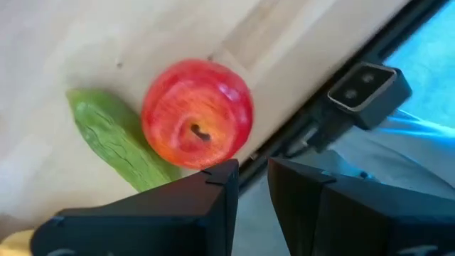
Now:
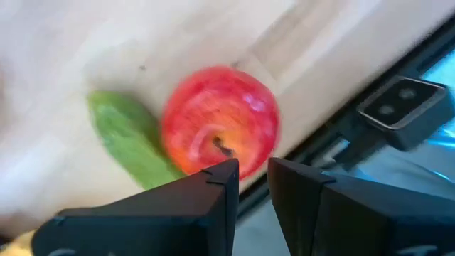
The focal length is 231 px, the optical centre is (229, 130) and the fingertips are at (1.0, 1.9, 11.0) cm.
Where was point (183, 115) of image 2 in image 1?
[161, 106]
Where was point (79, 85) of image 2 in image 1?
[59, 83]
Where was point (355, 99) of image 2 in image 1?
[325, 86]
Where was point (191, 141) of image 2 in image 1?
[170, 130]
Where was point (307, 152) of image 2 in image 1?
[283, 138]
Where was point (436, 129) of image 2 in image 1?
[394, 108]
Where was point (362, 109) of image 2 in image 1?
[331, 95]
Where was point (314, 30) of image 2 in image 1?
[281, 25]
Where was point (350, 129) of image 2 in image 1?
[321, 114]
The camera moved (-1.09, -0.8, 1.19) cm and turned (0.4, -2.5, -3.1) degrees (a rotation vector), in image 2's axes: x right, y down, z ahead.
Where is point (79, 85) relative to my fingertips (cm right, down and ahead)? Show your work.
Match in image 1: (59, 83)
Lens distortion: small
Corrected for the turn = (59, 83) rotated by (-0.4, 2.5, 3.1) degrees = (77, 77)
Shift in y = 77 - 85 = -8 px, too small to triangulate
Estimated depth ~ 19.1 cm
Right of the camera ~ -12.6 cm
Down from the camera ~ -3.7 cm
From the fingertips = (right, down, depth) - fingertips = (-12.6, -3.7, 19.1) - (1.0, 1.9, 11.0) = (-13.6, -5.6, 8.1) cm
Between the fingers? no
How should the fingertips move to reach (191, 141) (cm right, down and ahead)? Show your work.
Match in image 1: (170, 130)
Lens distortion: small
Corrected for the turn = (170, 130) rotated by (-0.4, 2.5, 3.1) degrees = (181, 129)
Shift in y = 129 - 141 = -12 px
Pixels from centre = 129 - 130 = -1 px
Depth = (focal length * move down - pixels from centre * move ahead) / shift = (231 * (-0.8) - (-1) * 1.19) / (-12) = (-184.8 - (-1.19)) / (-12) = -183.61 / (-12) = 15.3 cm
Right of the camera = (x - centre x) * depth / focal length = (191 - 229) * 15.3 / 231 = -2.5 cm
Down from the camera = (y - centre y) * depth / focal length = (141 - 130) * 15.3 / 231 = 0.7 cm
From the fingertips = (right, down, depth) - fingertips = (-2.5, 0.7, 15.3) - (1.0, 1.9, 11.0) = (-3.5, -1.2, 4.3) cm
Between the fingers? no
